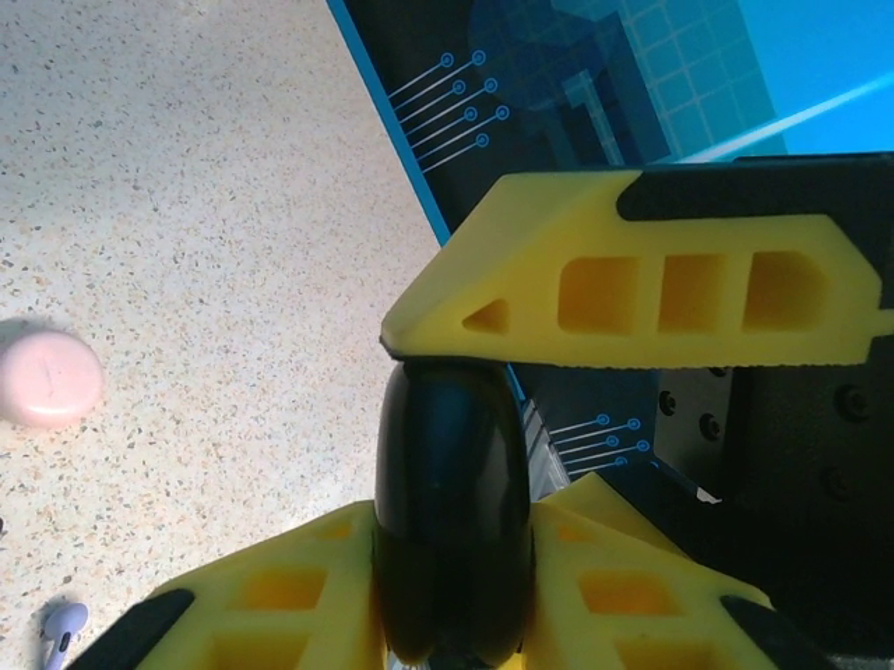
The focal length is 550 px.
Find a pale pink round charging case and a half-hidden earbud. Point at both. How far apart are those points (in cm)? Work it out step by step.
Pale pink round charging case: at (50, 373), depth ~ 26.2 cm
Half-hidden earbud: at (63, 624), depth ~ 24.4 cm
Gap in the image plane ~ 11.4 cm
Depth gap = 26.2 - 24.4 = 1.8 cm
Straight-line distance = sqrt(gap in the image plane**2 + depth gap**2) = sqrt(11.4**2 + 1.8**2) = 11.5 cm
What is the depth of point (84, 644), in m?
0.255
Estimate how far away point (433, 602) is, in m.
0.067
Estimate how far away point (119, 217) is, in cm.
34.0
